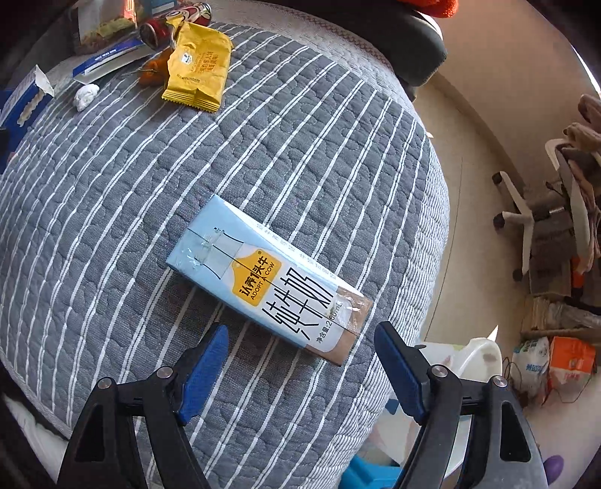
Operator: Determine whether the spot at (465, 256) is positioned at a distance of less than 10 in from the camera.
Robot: no
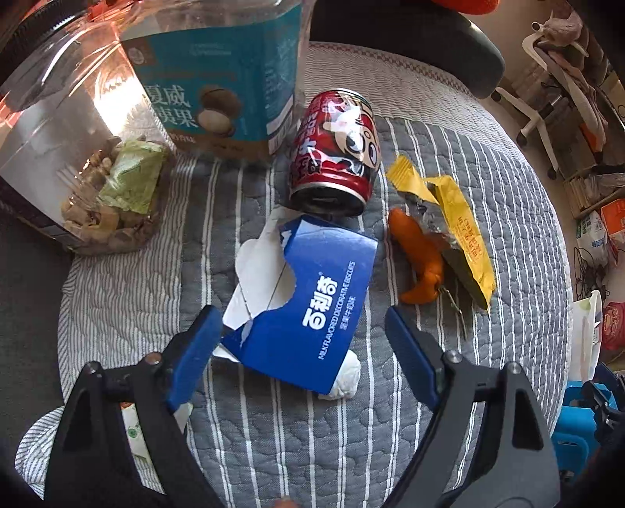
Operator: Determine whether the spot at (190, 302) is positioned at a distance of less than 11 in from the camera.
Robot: yes
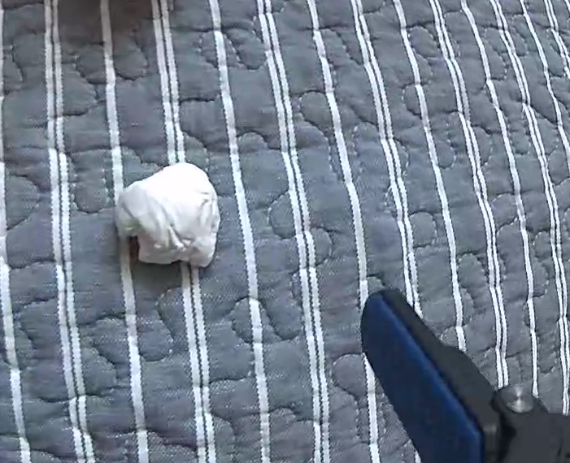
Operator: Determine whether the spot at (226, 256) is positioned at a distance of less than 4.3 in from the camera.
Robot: no
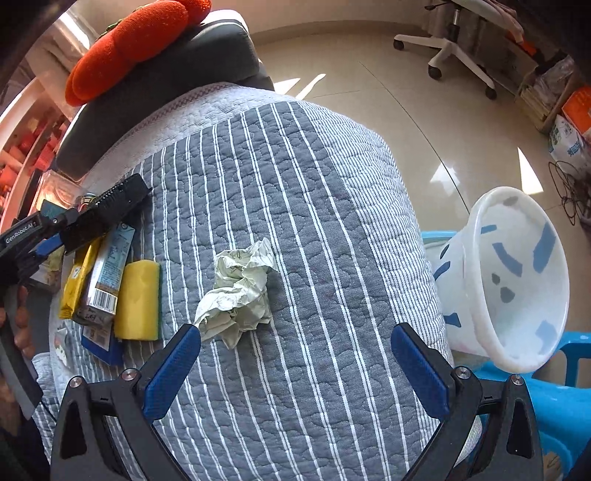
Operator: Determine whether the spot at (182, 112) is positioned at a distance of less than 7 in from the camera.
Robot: no
